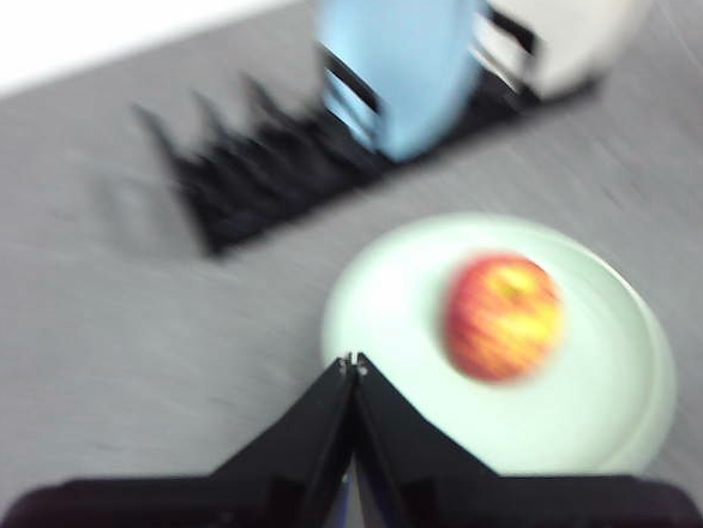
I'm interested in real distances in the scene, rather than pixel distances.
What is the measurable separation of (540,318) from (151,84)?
541 millimetres

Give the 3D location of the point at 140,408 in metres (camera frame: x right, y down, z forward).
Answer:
(-0.141, 0.097, 0.368)

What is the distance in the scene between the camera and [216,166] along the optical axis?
48.4 cm

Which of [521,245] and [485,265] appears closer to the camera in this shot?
[485,265]

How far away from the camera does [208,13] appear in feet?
2.390

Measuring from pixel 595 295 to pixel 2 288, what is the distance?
46.6 centimetres

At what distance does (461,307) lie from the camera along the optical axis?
34.3cm

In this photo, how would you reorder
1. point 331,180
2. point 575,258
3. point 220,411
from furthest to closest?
point 331,180 → point 575,258 → point 220,411

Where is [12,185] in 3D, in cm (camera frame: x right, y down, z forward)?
(-34.5, -8.0, 55.8)

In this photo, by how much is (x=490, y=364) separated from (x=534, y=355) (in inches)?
1.05

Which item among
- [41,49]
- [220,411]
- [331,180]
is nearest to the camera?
[220,411]

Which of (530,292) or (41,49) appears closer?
(530,292)

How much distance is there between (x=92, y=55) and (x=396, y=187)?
468 millimetres

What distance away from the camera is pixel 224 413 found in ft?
1.179

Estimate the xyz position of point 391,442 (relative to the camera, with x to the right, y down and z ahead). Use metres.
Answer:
(0.006, 0.029, 0.088)

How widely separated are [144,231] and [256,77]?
25.5cm

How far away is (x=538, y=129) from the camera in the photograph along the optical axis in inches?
20.30

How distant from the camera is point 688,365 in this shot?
0.345 metres

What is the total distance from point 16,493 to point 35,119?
0.459 m

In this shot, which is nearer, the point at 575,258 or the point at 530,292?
the point at 530,292

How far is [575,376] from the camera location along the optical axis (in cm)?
34.3

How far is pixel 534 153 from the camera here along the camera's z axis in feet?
1.622

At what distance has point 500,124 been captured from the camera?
508mm
